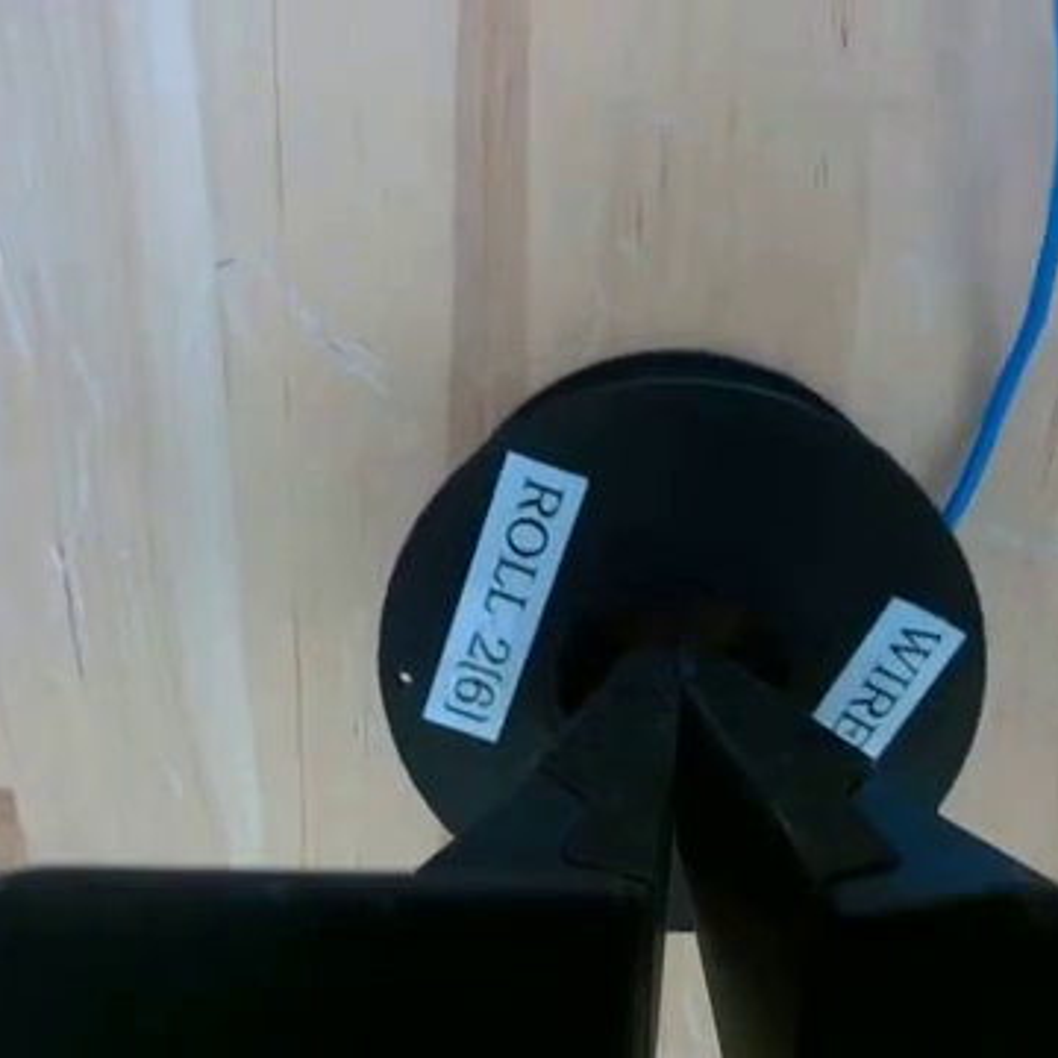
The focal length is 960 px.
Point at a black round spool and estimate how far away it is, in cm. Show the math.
Pixel: (756, 530)
Edge pixels: (387, 602), (968, 570)
Apparent size = √((968 - 387)² + (602 - 570)²) = 582 px
Actual size ≈ 7.2 cm
Depth = focal length · actual size / apparent size = 960 · 7.2 / 582 = 11.9 cm
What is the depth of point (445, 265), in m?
0.130
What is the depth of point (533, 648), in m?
0.120
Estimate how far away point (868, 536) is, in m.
0.114
